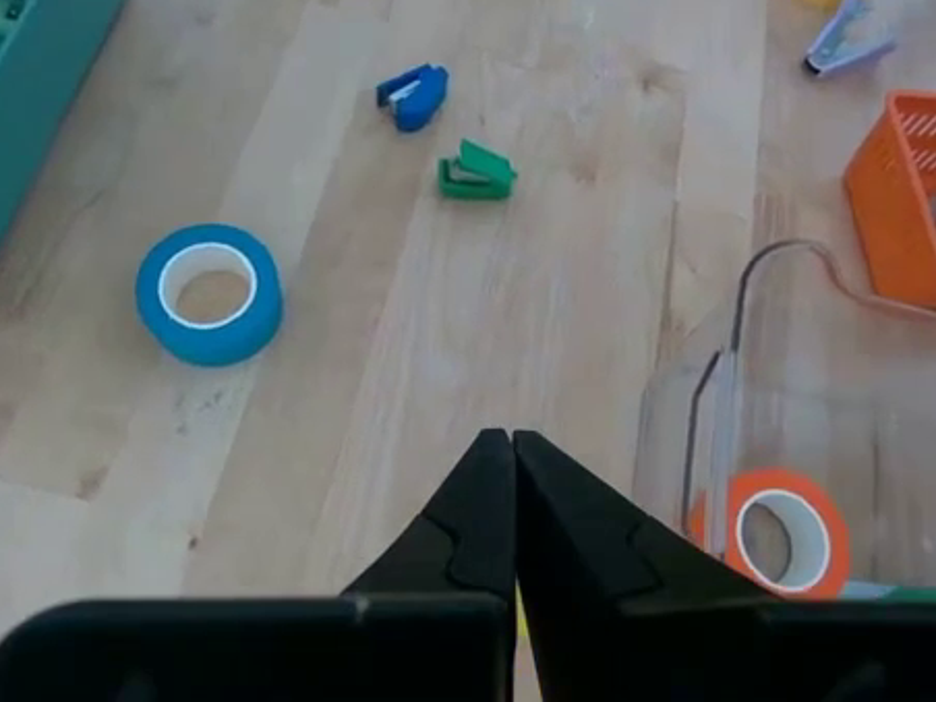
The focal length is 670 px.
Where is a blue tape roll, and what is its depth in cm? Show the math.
Pixel: (212, 247)
Opposite edges: (137, 295), (280, 295)
Size in pixels = 280 - 137 = 143 px
Physical size: about 6.2 cm
Distance = focal length * physical size / size in pixels = 670 * 6.2 / 143 = 29.0 cm
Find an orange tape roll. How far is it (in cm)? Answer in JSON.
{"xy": [781, 491], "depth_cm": 29.4}
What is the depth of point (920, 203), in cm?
32.9
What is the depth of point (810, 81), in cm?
42.4
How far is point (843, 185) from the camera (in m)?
0.397
